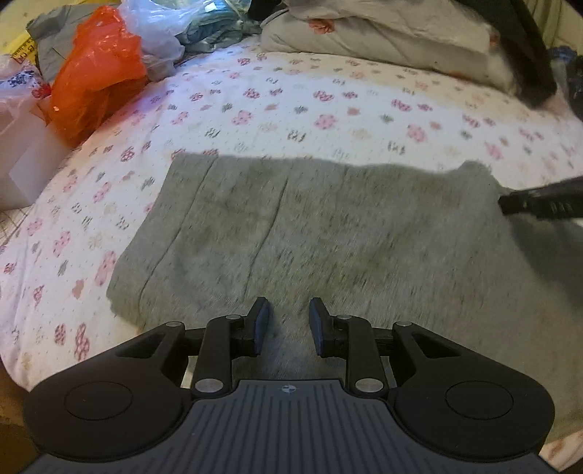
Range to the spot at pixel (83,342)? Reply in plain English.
The z-distance from the camera to the spot at pixel (83,342) is 16.8 cm.
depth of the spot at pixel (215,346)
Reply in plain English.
Relative to the camera, the spot at pixel (215,346) sits at a depth of 8.1 cm.
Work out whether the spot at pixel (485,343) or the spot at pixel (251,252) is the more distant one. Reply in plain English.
As for the spot at pixel (485,343) and the spot at pixel (251,252), the farther away is the spot at pixel (251,252).
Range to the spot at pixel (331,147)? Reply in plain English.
The z-distance from the camera to the spot at pixel (331,147) is 27.4 cm.
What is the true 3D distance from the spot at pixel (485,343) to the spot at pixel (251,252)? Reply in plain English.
The distance separating the spot at pixel (485,343) and the spot at pixel (251,252) is roughly 15.4 cm.
